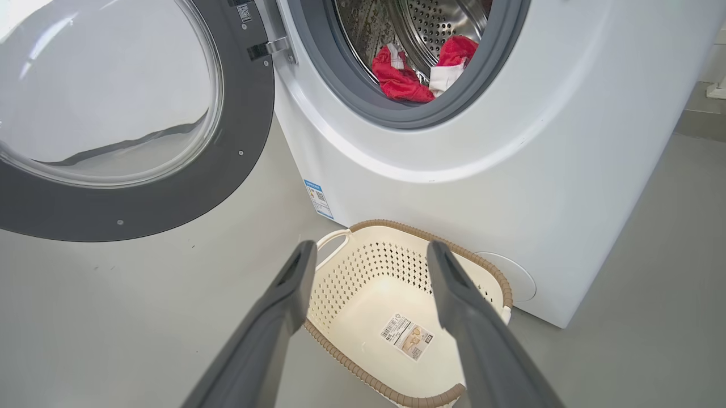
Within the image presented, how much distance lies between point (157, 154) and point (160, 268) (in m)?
0.459

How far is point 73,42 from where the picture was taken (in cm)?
31.8

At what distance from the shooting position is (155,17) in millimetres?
347

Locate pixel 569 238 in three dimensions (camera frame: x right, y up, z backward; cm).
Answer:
(24.0, -3.9, -31.9)

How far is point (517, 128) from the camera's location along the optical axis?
11.67 inches

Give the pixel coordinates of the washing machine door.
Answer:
(113, 119)

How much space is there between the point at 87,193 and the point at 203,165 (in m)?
0.158

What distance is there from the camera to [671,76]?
189 mm

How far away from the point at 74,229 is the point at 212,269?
34.2 cm

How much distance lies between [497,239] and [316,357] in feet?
1.175

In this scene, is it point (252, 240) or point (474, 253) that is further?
point (252, 240)

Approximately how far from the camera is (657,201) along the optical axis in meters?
0.590

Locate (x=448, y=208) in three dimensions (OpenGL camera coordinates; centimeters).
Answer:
(12.9, -0.5, -42.2)

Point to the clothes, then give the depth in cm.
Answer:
(402, 79), 44.6 cm

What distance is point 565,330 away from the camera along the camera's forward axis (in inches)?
17.14

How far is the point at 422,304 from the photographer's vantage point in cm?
51.2

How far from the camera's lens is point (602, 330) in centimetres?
42.4

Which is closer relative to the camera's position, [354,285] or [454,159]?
[454,159]
